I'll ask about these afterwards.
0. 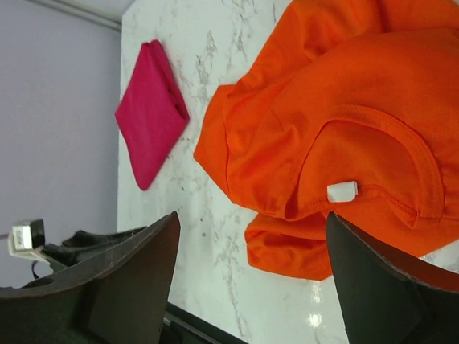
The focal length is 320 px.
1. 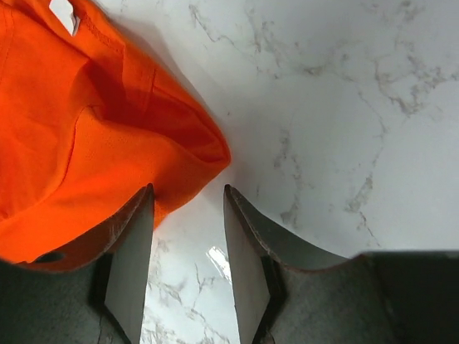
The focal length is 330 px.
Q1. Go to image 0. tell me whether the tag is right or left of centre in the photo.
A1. right

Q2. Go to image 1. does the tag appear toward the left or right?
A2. left

